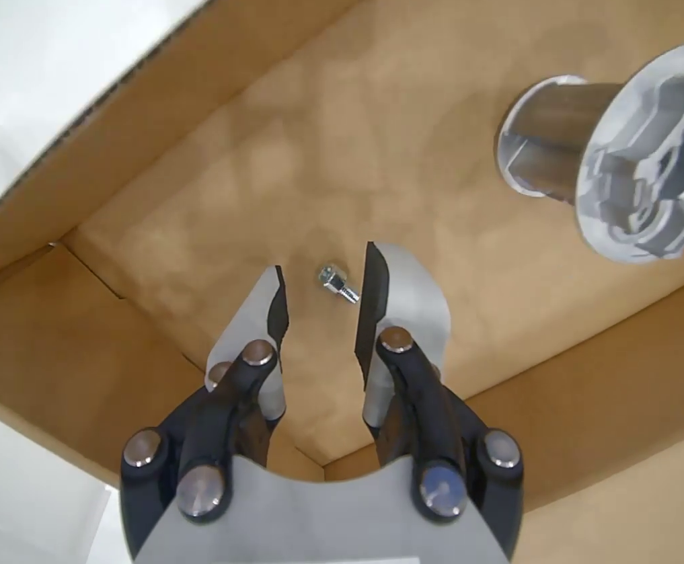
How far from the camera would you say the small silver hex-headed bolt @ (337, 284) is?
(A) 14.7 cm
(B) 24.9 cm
A

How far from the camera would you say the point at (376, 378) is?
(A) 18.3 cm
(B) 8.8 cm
B

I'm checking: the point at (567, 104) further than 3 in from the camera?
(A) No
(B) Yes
B

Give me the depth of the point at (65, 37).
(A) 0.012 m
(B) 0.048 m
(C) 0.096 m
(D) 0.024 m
C

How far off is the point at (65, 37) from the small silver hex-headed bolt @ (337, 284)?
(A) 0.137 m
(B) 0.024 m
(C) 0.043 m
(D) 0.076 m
A

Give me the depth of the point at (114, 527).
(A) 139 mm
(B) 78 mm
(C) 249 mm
C

